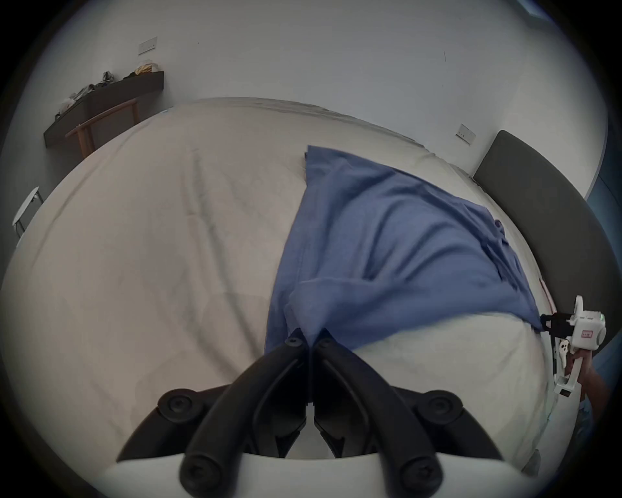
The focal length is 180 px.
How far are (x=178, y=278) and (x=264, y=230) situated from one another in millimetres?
96

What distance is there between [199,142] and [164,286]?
1.068 feet

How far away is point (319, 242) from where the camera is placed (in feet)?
0.61

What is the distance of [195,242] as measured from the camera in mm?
156

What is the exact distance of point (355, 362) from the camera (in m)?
0.07

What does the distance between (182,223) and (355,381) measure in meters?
0.20

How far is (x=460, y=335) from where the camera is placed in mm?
156

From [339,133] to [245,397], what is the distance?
24.76 inches

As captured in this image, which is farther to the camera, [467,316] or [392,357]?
[467,316]

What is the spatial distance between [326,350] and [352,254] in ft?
0.39

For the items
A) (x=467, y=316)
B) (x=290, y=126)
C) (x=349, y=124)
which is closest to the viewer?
(x=467, y=316)

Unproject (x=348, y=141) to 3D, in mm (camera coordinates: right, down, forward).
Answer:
(108, -311, 466)

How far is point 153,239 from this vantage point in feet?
0.47

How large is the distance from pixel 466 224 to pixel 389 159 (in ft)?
0.92

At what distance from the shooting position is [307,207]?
0.22m

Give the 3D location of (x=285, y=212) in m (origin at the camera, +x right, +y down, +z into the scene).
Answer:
(-0.030, -0.043, 0.209)

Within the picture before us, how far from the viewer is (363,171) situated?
0.957 ft

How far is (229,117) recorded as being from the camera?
438mm

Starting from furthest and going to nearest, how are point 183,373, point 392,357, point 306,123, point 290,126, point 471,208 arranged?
point 306,123 → point 290,126 → point 471,208 → point 392,357 → point 183,373

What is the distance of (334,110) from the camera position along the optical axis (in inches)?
33.02

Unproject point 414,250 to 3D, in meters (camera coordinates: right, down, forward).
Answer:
(0.134, 0.001, 0.215)

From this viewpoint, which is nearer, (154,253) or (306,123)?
(154,253)

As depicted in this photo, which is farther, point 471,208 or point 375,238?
point 471,208
